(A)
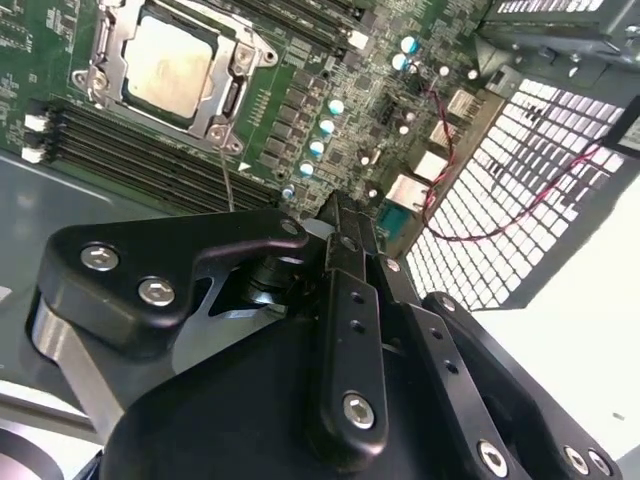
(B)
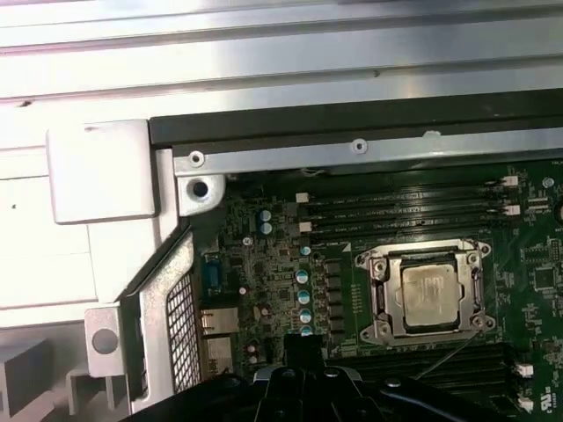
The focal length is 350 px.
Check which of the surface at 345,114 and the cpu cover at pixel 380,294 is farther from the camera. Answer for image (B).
cpu cover at pixel 380,294
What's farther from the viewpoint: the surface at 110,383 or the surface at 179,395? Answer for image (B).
surface at 110,383
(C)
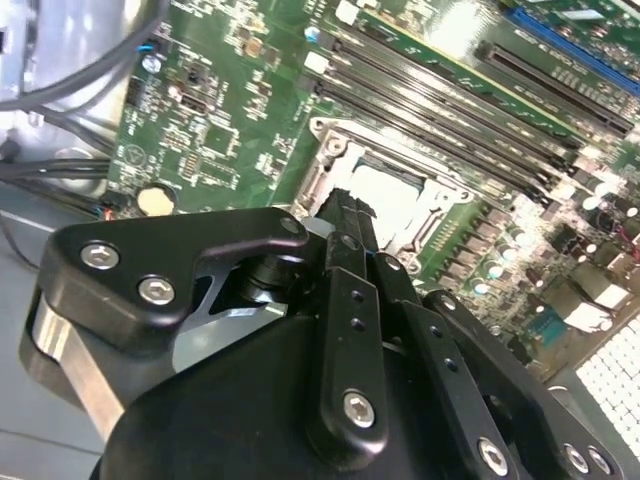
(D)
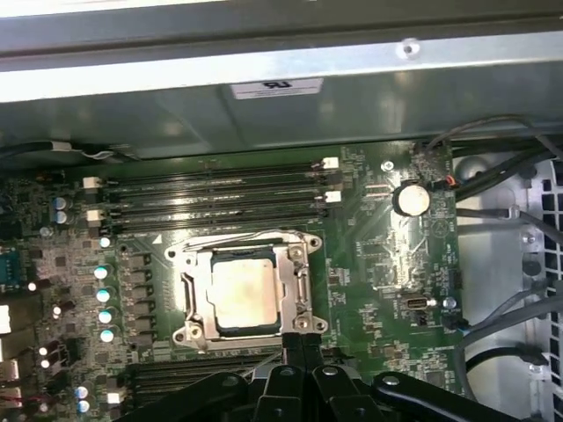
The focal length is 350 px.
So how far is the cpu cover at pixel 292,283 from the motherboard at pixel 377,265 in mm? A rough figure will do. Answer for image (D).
59
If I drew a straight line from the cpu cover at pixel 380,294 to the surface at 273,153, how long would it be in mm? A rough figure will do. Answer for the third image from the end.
183
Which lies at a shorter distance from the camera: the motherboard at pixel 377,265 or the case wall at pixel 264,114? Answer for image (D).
case wall
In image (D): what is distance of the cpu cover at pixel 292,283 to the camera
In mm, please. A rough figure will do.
225
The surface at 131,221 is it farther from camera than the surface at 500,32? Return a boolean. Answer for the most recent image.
True
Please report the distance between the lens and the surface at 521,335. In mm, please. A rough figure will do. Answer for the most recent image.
246
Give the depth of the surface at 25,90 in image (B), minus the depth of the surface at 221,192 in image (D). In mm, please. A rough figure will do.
42
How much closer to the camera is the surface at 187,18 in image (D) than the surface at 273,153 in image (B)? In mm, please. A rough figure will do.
28
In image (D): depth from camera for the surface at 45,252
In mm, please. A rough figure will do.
230
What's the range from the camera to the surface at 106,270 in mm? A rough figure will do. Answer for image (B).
110
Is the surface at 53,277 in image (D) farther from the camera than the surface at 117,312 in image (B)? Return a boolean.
True
